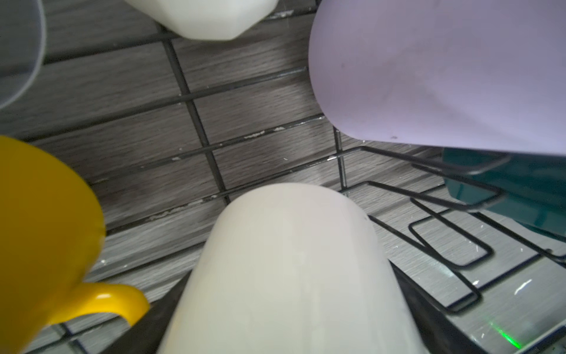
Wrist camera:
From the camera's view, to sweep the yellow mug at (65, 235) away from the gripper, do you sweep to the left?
yes
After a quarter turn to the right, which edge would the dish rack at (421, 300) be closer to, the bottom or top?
bottom
